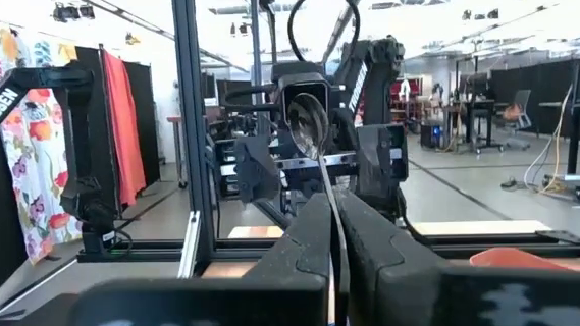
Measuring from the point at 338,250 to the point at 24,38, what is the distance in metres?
3.394

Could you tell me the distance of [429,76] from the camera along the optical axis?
17.834ft

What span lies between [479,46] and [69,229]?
586.0 centimetres

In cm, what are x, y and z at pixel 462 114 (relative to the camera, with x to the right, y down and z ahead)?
(282.9, -79.7, 539.0)

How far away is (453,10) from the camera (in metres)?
4.925

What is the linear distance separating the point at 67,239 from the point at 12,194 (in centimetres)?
74.8

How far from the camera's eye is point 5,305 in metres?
2.186

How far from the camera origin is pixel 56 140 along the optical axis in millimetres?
2798

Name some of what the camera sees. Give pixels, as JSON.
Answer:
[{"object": "metal spoon", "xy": [311, 126]}]

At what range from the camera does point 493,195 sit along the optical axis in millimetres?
3521

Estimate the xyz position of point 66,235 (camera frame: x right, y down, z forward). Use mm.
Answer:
(-2044, 667, 3024)

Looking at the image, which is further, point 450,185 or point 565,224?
point 450,185

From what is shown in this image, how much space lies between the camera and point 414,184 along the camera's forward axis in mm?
4060

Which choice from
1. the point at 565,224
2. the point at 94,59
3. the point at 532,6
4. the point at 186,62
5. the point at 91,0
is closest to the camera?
the point at 186,62

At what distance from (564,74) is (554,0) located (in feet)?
4.175

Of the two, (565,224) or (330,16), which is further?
(330,16)

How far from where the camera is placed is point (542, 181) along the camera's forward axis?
12.108ft

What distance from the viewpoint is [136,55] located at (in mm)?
4369
